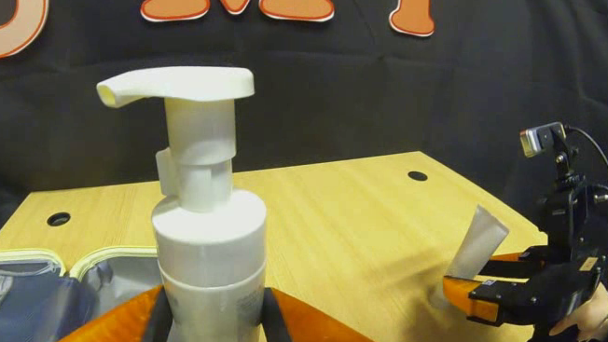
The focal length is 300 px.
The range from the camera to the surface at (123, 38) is 42.3 centimetres.
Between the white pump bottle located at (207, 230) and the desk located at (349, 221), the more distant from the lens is the desk.
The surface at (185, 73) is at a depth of 7.8 centimetres.
